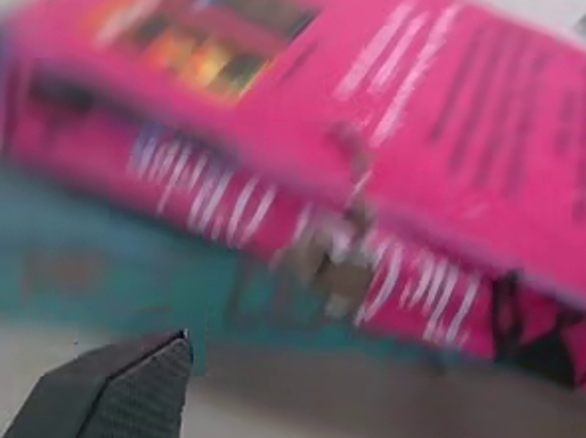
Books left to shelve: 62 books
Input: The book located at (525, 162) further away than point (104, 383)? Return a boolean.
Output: True
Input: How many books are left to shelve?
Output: There are 62 books left to shelve.
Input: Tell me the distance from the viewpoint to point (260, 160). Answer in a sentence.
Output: The depth at point (260, 160) is 17.2 cm.
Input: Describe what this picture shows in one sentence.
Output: A bright pink book with white lettering lies on top of a teal book on a pale surface, seen in a blurry view with a dark gripper finger in the corner.
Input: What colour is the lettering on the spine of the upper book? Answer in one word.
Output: White
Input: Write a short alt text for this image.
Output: Blurry close-up of a pink book resting on a teal one, with a dark gripper finger at the lower left.
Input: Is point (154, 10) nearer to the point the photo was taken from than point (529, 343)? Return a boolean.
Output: False
